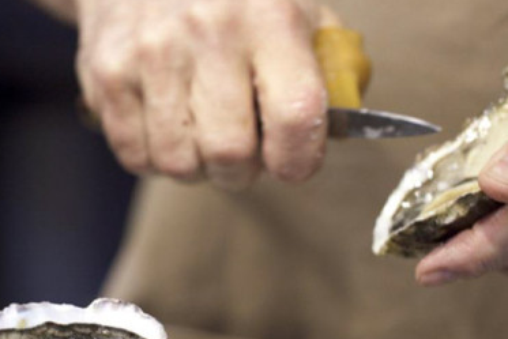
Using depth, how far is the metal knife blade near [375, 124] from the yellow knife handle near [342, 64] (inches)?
My estimate is 1.3 in.
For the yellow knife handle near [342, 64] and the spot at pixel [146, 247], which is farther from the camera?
The spot at pixel [146, 247] is the farther one.
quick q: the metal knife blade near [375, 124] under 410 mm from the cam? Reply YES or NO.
NO
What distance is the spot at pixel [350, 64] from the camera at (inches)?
That's 24.8 in.
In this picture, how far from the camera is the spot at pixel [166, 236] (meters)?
Its depth is about 0.847 m.
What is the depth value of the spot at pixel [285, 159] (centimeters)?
62.7 cm from the camera.
